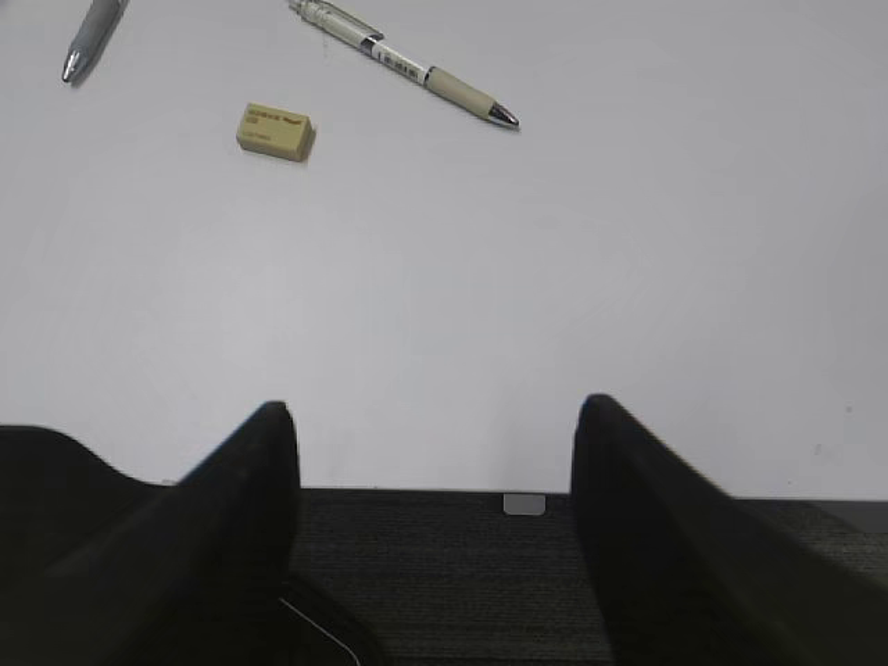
From the viewpoint of this photo, the pen seen at x=403, y=65 is 14.2 inches away.
Laterally, the eraser seen at x=275, y=132 lies away from the gripper tips by 3.0 inches left.
By my estimate, the eraser seen at x=275, y=132 is 13.4 inches from the camera.
Seen from the wrist camera, the pen seen at x=403, y=65 is offset from the fingertips by 0.6 inches left.
